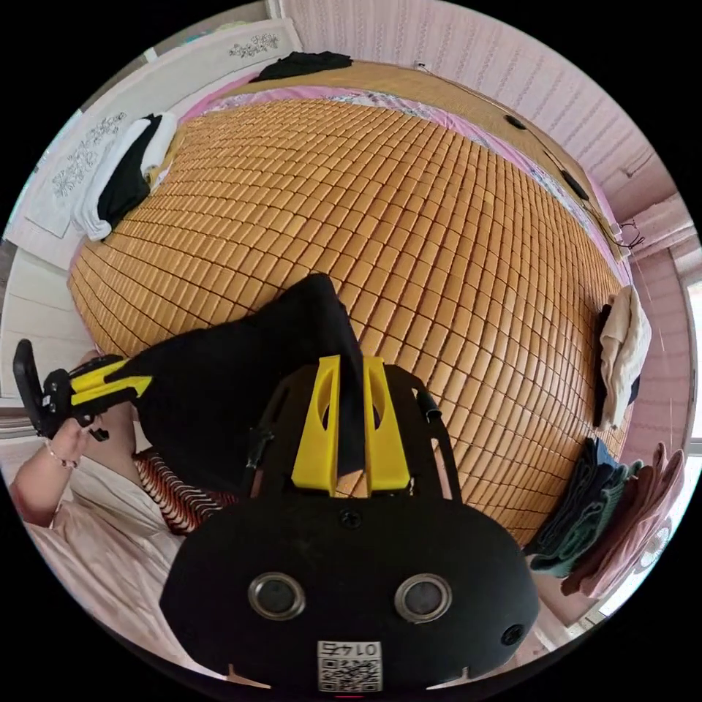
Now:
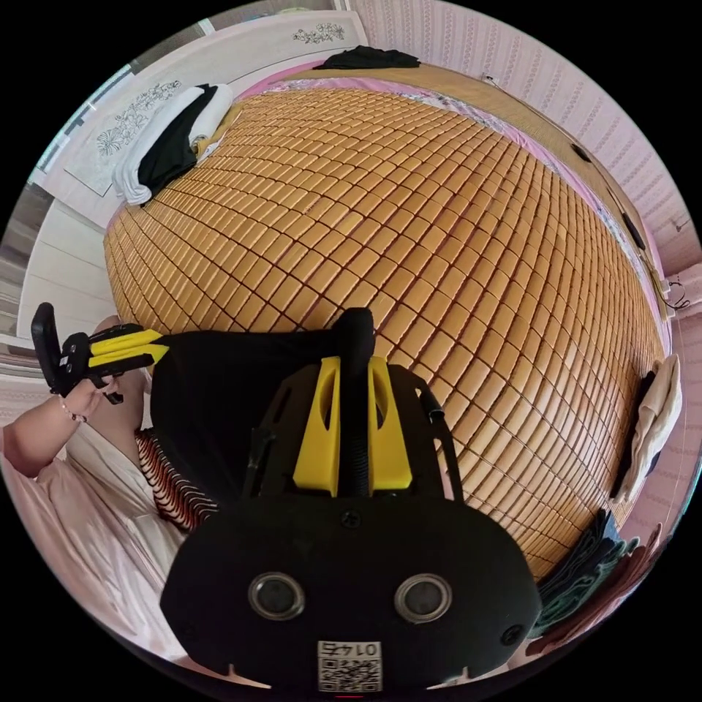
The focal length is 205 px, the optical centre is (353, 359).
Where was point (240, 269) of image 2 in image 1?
[208, 280]
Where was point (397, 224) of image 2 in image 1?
[335, 220]
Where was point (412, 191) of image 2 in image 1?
[346, 189]
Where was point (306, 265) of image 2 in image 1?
[264, 266]
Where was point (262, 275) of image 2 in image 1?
[227, 281]
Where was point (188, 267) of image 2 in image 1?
[159, 287]
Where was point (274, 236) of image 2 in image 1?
[233, 247]
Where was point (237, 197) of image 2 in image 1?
[194, 219]
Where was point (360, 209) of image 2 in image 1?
[303, 212]
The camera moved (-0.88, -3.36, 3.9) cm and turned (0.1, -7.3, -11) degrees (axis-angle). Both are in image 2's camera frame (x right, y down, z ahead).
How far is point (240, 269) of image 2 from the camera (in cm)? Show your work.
Match in image 1: (208, 280)
Lens distortion: too large to triangulate
Estimated depth ≈ 22.2 cm
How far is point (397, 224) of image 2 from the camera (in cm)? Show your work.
Match in image 1: (335, 220)
Lens distortion: too large to triangulate
Estimated depth ≈ 21.7 cm
